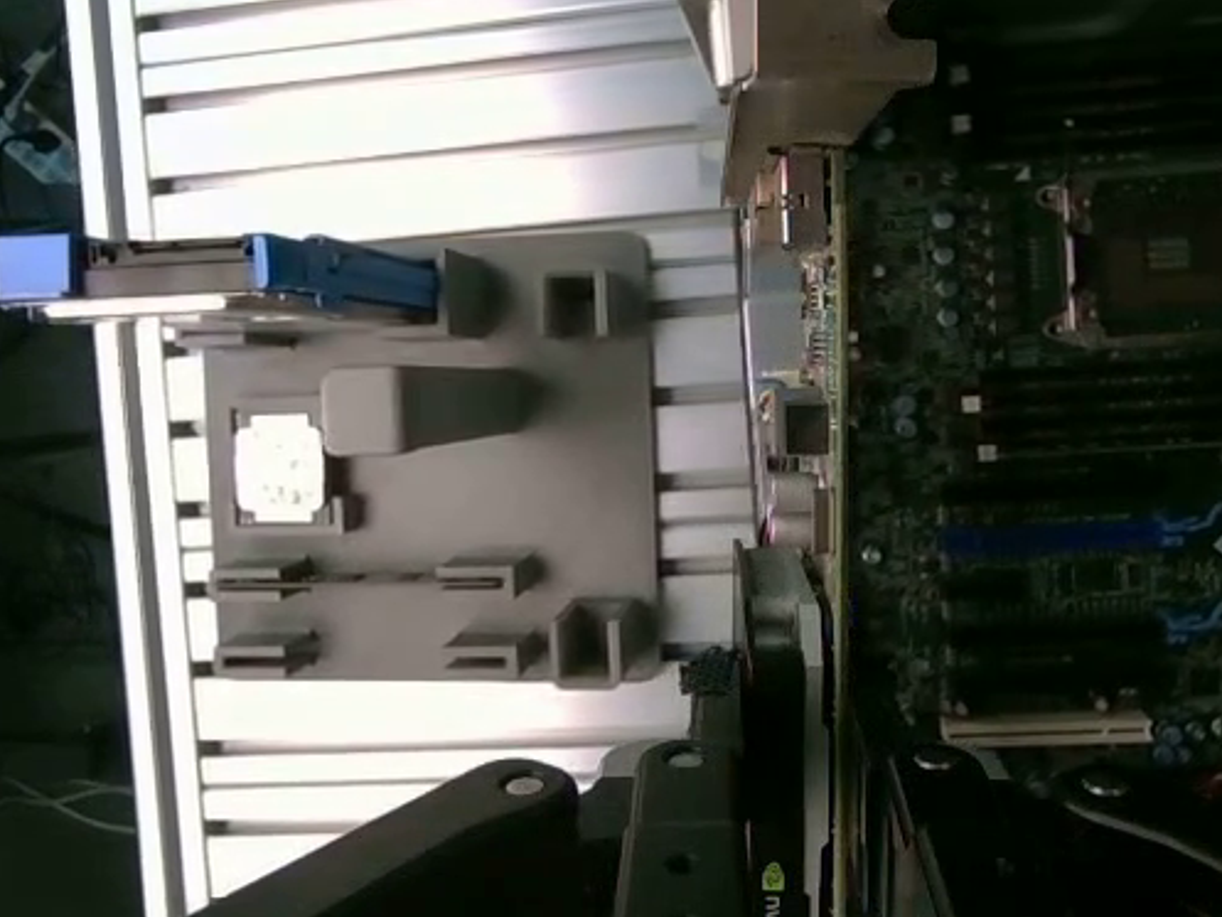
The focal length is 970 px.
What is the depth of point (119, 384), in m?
0.477
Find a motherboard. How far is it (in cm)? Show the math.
Pixel: (1178, 301)
Edge pixels: (1169, 40), (1169, 765)
Apparent size = 765 − 40 = 725 px
True size ≈ 30.6 cm
Depth = focal length × true size / apparent size = 970 × 30.6 / 725 = 40.9 cm
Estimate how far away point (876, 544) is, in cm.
42.4
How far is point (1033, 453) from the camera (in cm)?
40.9
